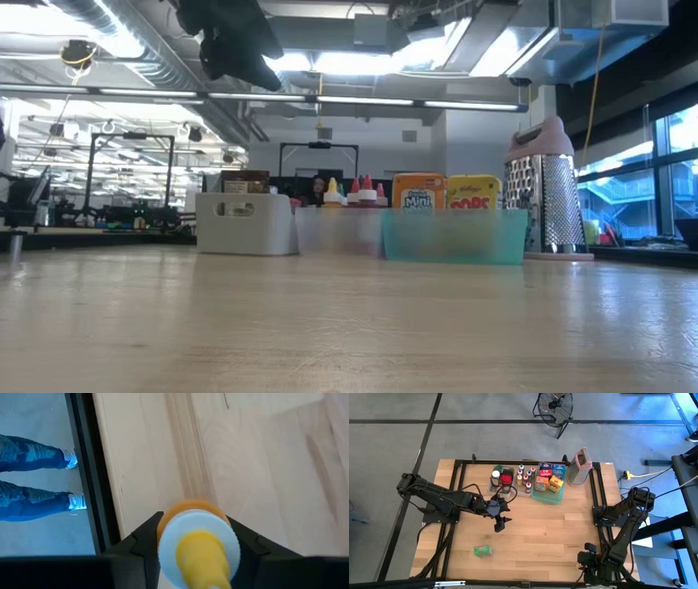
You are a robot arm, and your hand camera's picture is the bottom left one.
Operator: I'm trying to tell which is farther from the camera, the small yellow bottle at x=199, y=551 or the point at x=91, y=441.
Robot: the point at x=91, y=441
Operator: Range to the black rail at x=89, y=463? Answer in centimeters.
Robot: 17.4 cm
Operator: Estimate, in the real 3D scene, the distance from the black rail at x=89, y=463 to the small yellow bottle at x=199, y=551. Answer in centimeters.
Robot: 15.4 cm
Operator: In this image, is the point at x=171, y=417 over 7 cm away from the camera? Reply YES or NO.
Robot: YES
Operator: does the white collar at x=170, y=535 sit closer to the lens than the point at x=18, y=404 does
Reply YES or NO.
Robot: YES
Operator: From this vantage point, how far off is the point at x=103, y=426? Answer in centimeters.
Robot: 17.4 cm
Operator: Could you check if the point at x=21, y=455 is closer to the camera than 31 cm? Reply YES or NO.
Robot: NO
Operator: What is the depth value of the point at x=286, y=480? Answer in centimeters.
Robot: 13.7 cm
